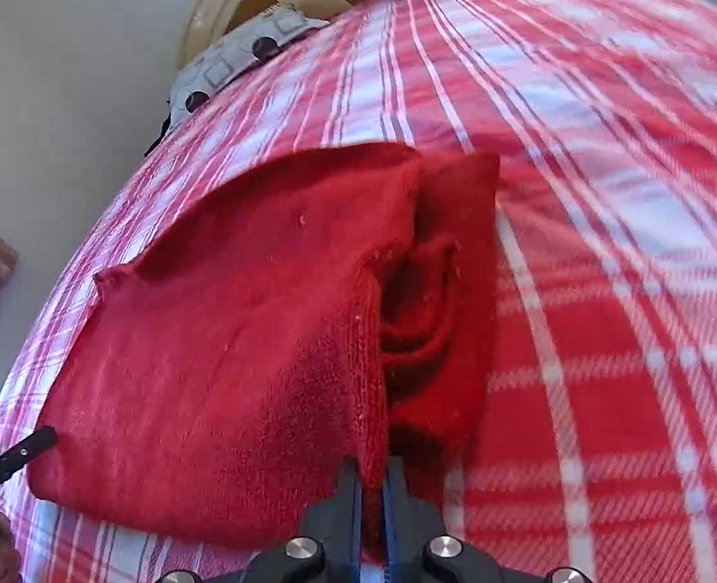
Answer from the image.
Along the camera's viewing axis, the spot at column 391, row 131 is 32.1 centimetres out.
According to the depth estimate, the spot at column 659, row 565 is 6.8 centimetres from the camera.
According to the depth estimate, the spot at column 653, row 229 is 15.0 centimetres from the camera.
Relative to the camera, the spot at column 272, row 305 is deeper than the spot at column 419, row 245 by 3.7 centimetres.
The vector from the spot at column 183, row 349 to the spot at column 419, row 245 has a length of 16.2 centimetres.
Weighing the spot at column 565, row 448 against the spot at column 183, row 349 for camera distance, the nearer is the spot at column 565, row 448.
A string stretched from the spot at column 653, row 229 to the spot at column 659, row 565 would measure 14.6 centimetres.
